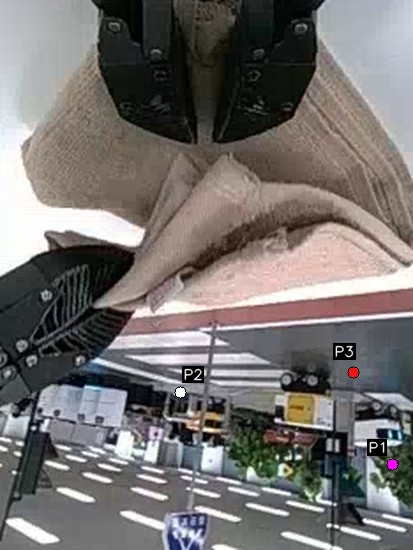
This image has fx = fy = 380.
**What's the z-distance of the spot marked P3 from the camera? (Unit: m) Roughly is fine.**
4.9 m

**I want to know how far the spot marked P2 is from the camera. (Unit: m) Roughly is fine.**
8.5 m

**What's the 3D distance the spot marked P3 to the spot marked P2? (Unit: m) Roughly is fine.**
4.6 m

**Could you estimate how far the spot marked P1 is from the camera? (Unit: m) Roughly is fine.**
7.5 m

